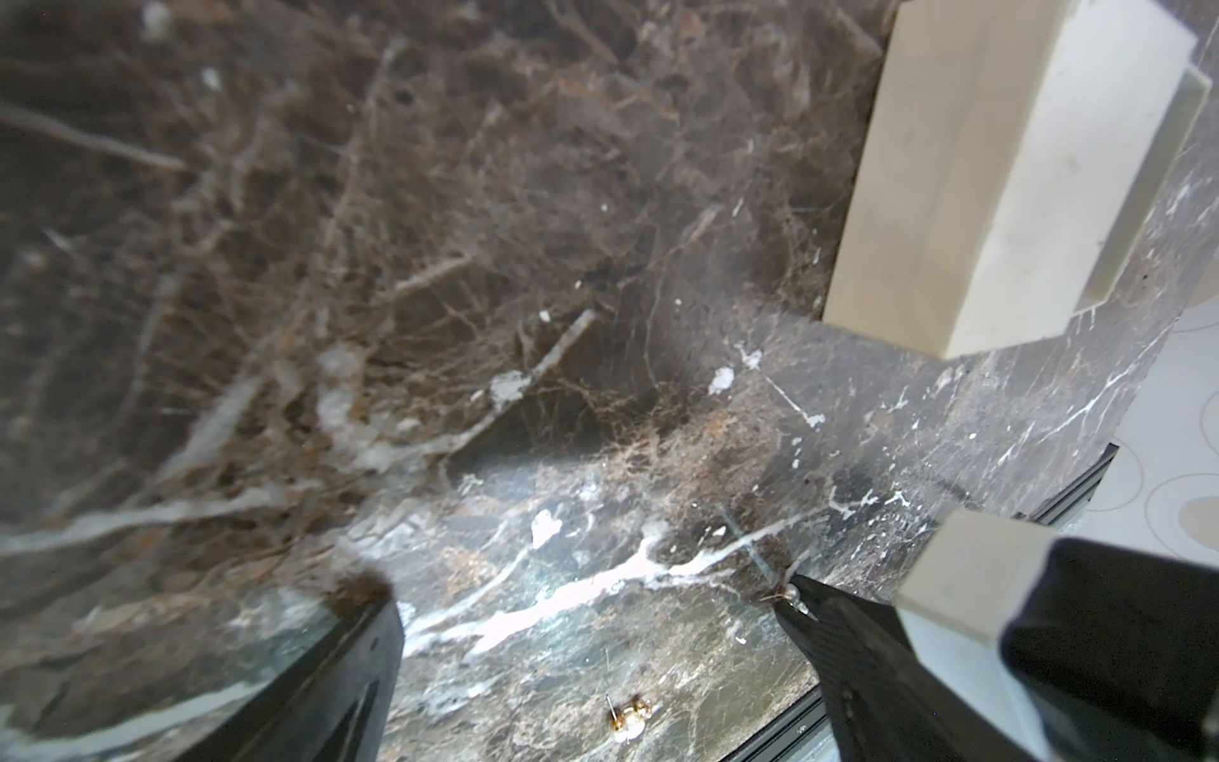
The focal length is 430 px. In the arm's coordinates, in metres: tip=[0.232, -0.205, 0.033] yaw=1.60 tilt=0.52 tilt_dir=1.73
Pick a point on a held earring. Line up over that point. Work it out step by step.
Held earring: pixel (791, 596)
Going straight down, the gripper lands at: (557, 546)
Error right in the picture ≈ 0.116 m
Error up in the picture ≈ -0.082 m
Picture right, in the arm's axes = (cos(yaw), sin(yaw)) = (cos(1.60), sin(1.60)) = (-0.029, 1.000)
Picture up, in the arm's axes = (-sin(yaw), cos(yaw)) = (-1.000, -0.029)
Move = error right × picture right + error up × picture up = 0.116 × (-0.029, 1.000) + (-0.082) × (-1.000, -0.029) = (0.079, 0.118) m
Goal = tip + move = (0.232, -0.205) + (0.079, 0.118) = (0.311, -0.087) m
Length of the move = √(0.079² + 0.118²) = 0.142 m
Lined up before the move (within 0.02 m)? 0.142 ≥ 0.02, so no
